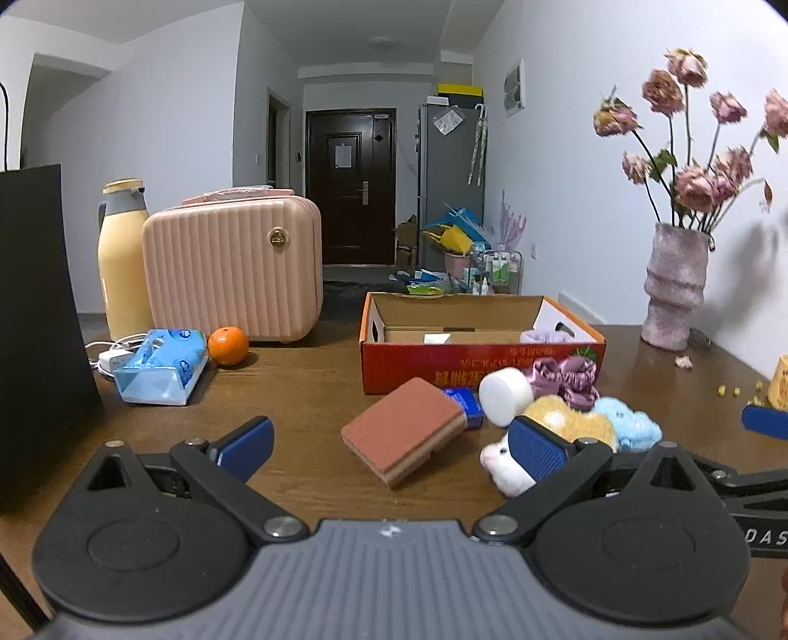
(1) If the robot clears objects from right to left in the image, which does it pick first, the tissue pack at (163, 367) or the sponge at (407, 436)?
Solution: the sponge
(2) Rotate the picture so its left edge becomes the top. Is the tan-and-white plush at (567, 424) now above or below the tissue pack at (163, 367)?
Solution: below
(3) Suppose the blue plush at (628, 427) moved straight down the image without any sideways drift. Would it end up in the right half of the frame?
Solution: yes
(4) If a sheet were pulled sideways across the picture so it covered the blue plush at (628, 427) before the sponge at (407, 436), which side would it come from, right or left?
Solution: right
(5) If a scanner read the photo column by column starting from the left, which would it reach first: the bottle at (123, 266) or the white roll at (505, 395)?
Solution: the bottle
